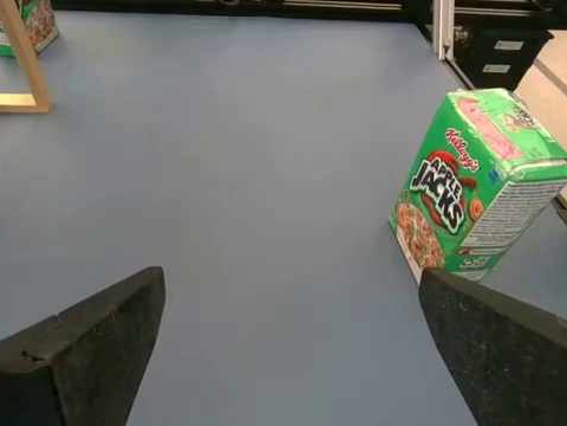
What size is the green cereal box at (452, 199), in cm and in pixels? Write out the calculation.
Actual span ≈ 12.6 cm
Opposite edges: (403, 254), (529, 114)
Span in pixels = √((529 - 403)² + (254 - 114)²) = 188 px
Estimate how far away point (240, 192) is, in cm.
33.3
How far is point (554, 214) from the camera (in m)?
0.343
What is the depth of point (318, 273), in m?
0.286
